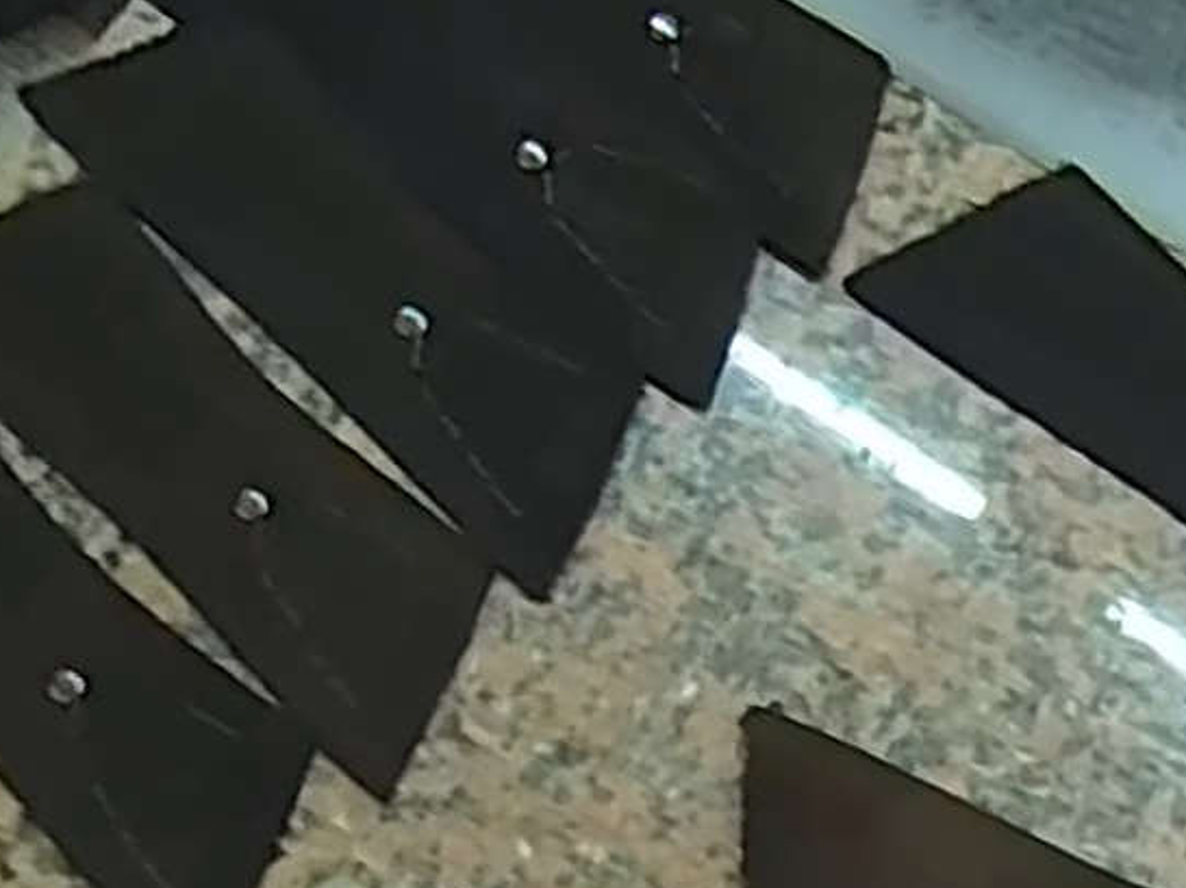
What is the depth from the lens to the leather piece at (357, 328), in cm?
35.8
